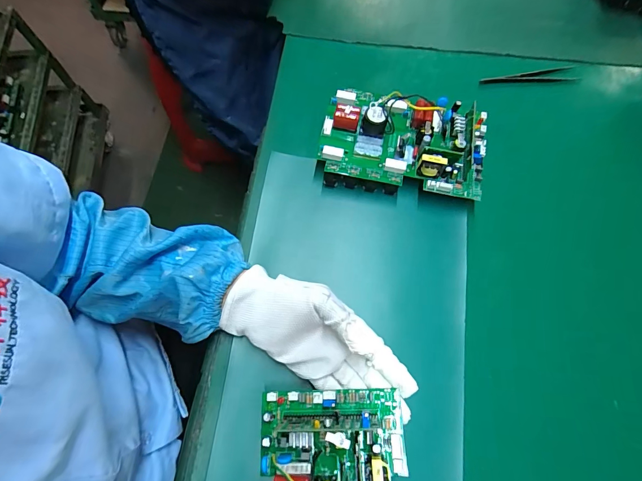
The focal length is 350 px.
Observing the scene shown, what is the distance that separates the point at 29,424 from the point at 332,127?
0.34 metres

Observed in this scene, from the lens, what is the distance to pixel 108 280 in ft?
0.98

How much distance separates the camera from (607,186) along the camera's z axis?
1.693 ft

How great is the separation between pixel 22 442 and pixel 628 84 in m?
0.72

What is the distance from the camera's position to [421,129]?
0.38 meters

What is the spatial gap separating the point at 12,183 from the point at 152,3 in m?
0.58

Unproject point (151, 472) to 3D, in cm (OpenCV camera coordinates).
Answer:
(-16.7, 22.9, 34.2)

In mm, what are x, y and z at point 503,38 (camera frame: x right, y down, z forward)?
(255, -282, 483)

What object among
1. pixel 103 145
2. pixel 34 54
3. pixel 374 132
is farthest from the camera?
pixel 103 145

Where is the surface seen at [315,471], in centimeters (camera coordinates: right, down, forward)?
(-0.4, 18.4, 27.5)

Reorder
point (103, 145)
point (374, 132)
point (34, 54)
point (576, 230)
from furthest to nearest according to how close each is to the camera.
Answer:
point (103, 145), point (34, 54), point (576, 230), point (374, 132)

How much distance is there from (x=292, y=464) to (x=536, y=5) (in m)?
0.67

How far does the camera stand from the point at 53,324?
21.7 centimetres

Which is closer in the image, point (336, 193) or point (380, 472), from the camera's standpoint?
point (380, 472)

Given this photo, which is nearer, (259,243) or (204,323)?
(204,323)

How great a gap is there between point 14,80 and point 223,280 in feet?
3.30

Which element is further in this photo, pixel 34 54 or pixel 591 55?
pixel 34 54

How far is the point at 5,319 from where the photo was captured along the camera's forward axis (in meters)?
0.19

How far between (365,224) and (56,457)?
12.22 inches

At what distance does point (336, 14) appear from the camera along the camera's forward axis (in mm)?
489

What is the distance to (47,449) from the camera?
19.7 cm

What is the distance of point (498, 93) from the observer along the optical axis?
45.8cm

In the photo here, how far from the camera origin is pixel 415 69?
0.46 meters
